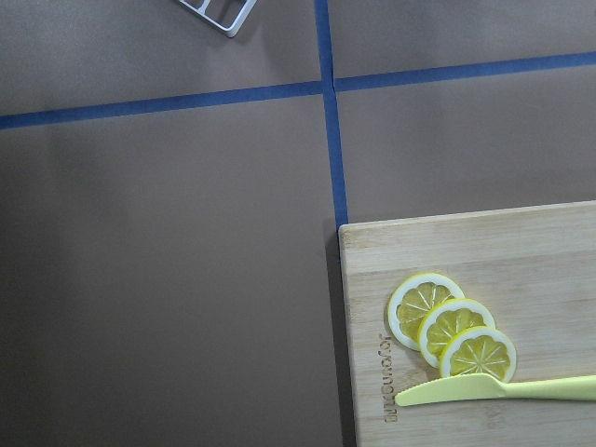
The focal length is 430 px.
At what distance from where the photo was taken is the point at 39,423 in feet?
1.155

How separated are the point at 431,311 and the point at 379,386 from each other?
0.233 ft

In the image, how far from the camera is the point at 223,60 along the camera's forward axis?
334mm

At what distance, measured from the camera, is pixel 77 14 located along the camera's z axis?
332mm

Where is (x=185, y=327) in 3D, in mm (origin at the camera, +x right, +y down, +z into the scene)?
(-90, 82, 347)

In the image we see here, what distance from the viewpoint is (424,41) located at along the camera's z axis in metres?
0.332

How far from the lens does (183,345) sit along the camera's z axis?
0.348 meters

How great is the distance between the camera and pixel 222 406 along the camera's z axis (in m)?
0.350

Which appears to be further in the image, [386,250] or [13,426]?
[13,426]

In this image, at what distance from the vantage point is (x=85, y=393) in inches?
13.80

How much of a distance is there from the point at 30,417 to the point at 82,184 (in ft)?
0.644

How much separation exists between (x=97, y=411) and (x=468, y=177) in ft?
1.156

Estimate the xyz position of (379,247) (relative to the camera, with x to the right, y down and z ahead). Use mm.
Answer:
(61, 17, 326)

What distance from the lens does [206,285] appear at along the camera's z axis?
34.5 centimetres

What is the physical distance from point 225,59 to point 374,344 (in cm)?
24.7

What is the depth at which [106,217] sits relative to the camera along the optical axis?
1.123ft

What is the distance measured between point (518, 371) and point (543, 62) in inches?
9.36

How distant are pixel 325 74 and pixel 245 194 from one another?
4.40 inches

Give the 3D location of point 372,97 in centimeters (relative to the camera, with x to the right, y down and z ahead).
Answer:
(5.8, -9.9, 33.5)

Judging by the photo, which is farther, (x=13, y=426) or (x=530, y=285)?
(x=13, y=426)

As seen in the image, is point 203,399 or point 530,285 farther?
point 203,399
